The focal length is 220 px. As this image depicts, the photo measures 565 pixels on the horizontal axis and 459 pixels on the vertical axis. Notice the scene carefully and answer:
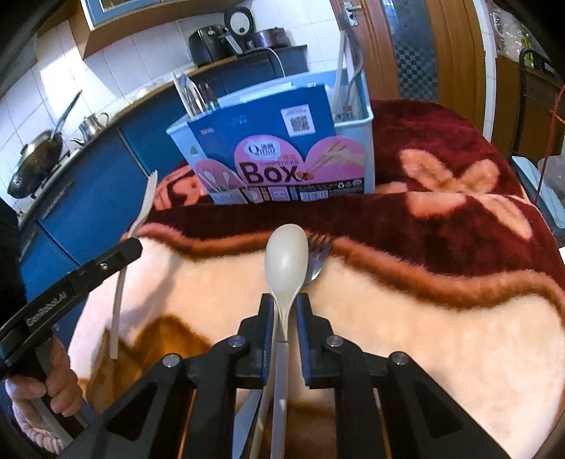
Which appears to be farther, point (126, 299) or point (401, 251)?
point (126, 299)

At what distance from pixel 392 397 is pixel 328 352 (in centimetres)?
2.9

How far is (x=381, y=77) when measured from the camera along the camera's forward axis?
0.894 metres

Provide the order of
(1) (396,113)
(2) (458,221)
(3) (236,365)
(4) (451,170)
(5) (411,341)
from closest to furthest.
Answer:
(3) (236,365) < (5) (411,341) < (2) (458,221) < (4) (451,170) < (1) (396,113)

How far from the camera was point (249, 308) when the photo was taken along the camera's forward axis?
145mm

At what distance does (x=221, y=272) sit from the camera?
173 mm

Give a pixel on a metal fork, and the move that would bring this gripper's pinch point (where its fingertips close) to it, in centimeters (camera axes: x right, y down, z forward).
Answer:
(318, 258), offset (2.3, -2.7, 2.1)

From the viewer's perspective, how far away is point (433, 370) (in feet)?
0.272

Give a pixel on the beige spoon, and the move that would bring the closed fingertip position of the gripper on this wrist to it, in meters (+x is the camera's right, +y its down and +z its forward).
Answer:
(287, 263), offset (0.001, -0.025, 0.001)

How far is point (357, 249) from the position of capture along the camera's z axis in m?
0.149

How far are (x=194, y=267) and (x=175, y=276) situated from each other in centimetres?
2.4

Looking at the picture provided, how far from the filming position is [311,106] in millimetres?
127

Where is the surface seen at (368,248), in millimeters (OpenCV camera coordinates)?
(61, 3, 146)

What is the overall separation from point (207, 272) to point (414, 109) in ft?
1.373

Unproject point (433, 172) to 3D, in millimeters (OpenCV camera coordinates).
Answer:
(168, -81, 191)

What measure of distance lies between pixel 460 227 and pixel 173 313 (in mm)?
247

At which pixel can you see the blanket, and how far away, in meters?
(441, 318), 0.099 meters

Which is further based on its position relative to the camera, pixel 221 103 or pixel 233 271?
pixel 221 103

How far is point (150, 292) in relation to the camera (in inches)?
7.37

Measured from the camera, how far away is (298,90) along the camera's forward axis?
4.63 inches
